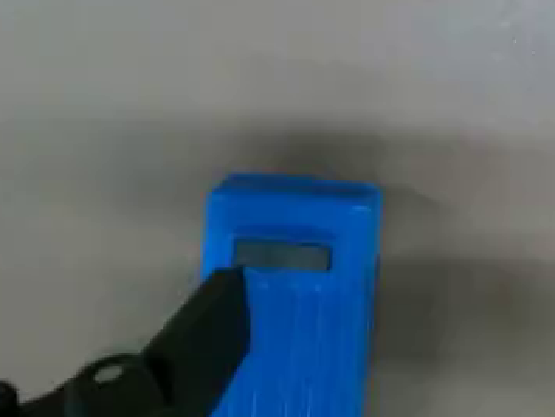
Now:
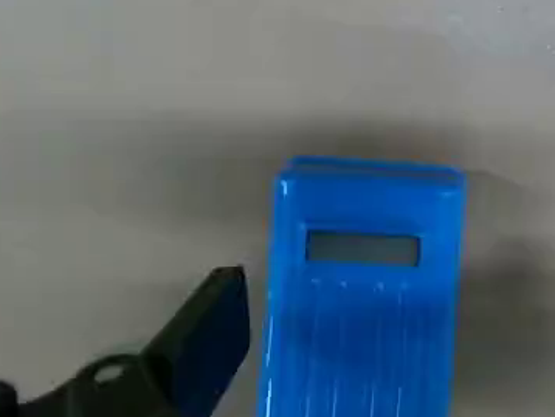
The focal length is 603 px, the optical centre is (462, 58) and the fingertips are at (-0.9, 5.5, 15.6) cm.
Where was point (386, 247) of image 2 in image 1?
[302, 254]
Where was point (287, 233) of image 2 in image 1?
[217, 240]
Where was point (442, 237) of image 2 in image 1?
[353, 247]
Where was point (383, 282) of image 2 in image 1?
[299, 284]
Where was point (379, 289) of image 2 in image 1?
[295, 290]
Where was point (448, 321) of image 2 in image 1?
[357, 319]
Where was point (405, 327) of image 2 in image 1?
[318, 324]
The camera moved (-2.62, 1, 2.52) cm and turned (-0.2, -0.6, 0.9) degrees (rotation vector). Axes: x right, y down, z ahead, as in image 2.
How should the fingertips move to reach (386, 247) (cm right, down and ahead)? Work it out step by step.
In image 1: (302, 254)
Lens distortion: small
Without the rotation = (302, 254) rotated by (0.2, 0.6, -0.9) degrees = (312, 254)
Shift in x = 312 - 386 = -74 px
Pixels from centre = 312 - 462 = -150 px
Depth = (focal length * move right - pixels from centre * move ahead) / shift = (603 * (-2.62) - (-150) * 2.52) / (-74) = (-1579.86 - (-378)) / (-74) = -1201.86 / (-74) = 16.2 cm
Right of the camera = (x - centre x) * depth / focal length = (386 - 462) * 16.2 / 603 = -2.0 cm
Down from the camera = (y - centre y) * depth / focal length = (247 - 58) * 16.2 / 603 = 5.1 cm
Offset = (right, down, depth) - fingertips = (-2.0, 5.1, 16.2) - (-0.9, 5.5, 15.6) = (-1.1, -0.4, 0.6) cm
Between the fingers? maybe
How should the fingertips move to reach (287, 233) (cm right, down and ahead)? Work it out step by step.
In image 1: (217, 240)
Lens distortion: small
Without the rotation = (217, 240) rotated by (0.2, 0.6, -0.9) degrees = (227, 241)
Shift in x = 227 - 287 = -60 px
Pixels from centre = 227 - 462 = -235 px
Depth = (focal length * move right - pixels from centre * move ahead) / shift = (603 * (-2.62) - (-235) * 2.52) / (-60) = (-1579.86 - (-592.2)) / (-60) = -987.66 / (-60) = 16.5 cm
Right of the camera = (x - centre x) * depth / focal length = (287 - 462) * 16.5 / 603 = -4.8 cm
Down from the camera = (y - centre y) * depth / focal length = (233 - 58) * 16.5 / 603 = 4.8 cm
Offset = (right, down, depth) - fingertips = (-4.8, 4.8, 16.5) - (-0.9, 5.5, 15.6) = (-3.9, -0.7, 0.9) cm
Between the fingers? maybe
